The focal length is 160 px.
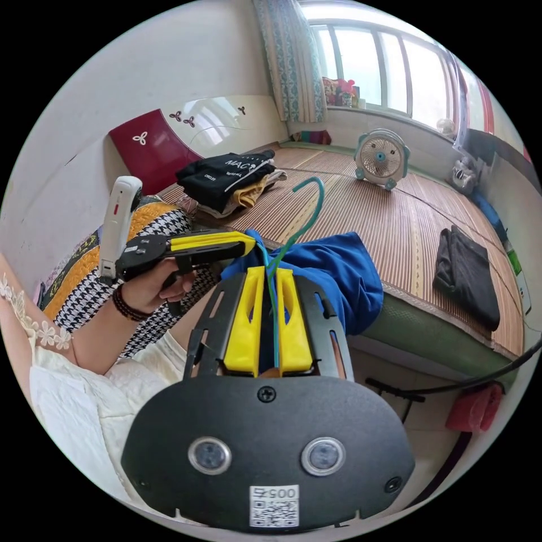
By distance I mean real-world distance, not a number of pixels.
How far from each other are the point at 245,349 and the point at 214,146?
1.449 metres

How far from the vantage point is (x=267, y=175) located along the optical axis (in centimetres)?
68.3

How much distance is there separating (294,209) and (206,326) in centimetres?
65.1

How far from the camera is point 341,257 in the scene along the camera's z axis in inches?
18.07

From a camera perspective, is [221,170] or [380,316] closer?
[380,316]

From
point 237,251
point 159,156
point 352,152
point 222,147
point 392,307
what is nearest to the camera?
point 237,251

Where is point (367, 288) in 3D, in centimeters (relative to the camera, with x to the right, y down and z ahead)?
(26.2, 4.1, 38.9)

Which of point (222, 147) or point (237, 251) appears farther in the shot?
point (222, 147)

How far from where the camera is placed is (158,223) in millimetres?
508

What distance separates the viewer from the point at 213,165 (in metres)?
0.597

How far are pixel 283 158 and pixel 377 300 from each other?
137.9 cm

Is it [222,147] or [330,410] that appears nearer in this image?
[330,410]

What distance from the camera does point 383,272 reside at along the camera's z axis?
40.7cm

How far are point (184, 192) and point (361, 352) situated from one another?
126.0 centimetres

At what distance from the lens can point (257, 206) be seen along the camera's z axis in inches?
27.28

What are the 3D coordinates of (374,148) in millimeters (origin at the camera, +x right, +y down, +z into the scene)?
(577, -707, 614)

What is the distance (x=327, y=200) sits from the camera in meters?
0.654

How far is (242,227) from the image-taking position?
61.2 centimetres

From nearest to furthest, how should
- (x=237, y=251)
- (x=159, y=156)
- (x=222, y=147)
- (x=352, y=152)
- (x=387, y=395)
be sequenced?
(x=237, y=251) → (x=387, y=395) → (x=159, y=156) → (x=222, y=147) → (x=352, y=152)

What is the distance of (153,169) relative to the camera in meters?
0.686

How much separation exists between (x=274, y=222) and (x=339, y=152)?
138.6cm

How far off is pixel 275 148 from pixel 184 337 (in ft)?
6.301

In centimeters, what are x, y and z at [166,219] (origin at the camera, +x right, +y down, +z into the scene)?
(-42.9, -21.9, 53.3)
